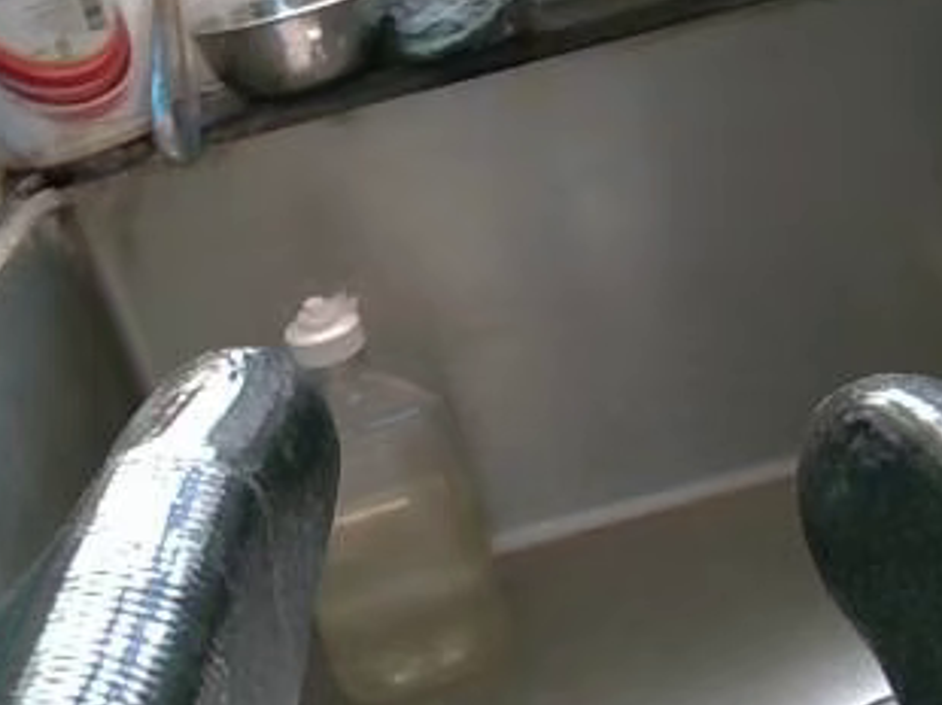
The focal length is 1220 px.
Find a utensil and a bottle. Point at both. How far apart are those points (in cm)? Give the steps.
Utensil: pixel (281, 44), depth ≈ 48.8 cm
Bottle: pixel (408, 606), depth ≈ 51.3 cm
Gap across the image ≈ 23.7 cm
Depth gap = 51.3 - 48.8 = 2.5 cm
Total distance = √(gap across the image² + depth gap²) = √(23.7² + 2.5²) = 23.8 cm
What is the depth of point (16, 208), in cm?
45.4
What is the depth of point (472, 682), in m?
0.52
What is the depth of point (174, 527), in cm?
6.7
